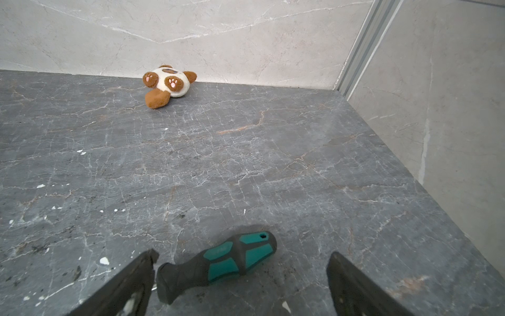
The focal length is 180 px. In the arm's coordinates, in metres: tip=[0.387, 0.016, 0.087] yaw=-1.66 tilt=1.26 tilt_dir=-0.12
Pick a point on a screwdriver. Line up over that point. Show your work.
Screwdriver: at (225, 261)
Where the gripper would land: (238, 292)
Gap right in the image ~ -0.012 m
Gap up in the image ~ 0.014 m
Image right, in the arm's axes = (cos(yaw), sin(yaw)) = (cos(-1.66), sin(-1.66)) = (-0.089, -0.996)
Image up, in the arm's axes = (-sin(yaw), cos(yaw)) = (0.996, -0.089)
Move = gap right * image right + gap up * image up = -0.012 * (-0.089, -0.996) + 0.014 * (0.996, -0.089) = (0.015, 0.011) m
Goal = tip + move = (0.387, 0.016) + (0.015, 0.011) = (0.402, 0.027) m
Distance to move = sqrt(0.015**2 + 0.011**2) = 0.019 m
Lined up before the move (within 0.02 m)? 0.019 < 0.02, so yes
